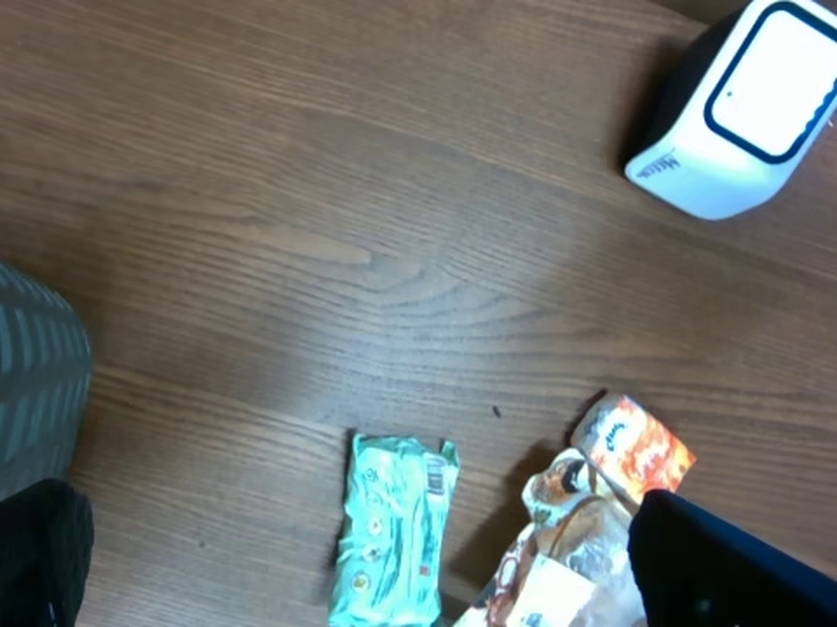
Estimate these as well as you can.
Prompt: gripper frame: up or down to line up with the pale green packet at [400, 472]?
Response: Down.

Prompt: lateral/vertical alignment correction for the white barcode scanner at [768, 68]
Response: 0.264 meters right, 0.056 meters up.

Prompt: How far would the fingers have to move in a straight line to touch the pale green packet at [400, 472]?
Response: 0.284 meters.

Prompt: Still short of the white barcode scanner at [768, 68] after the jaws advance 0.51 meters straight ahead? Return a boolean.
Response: False

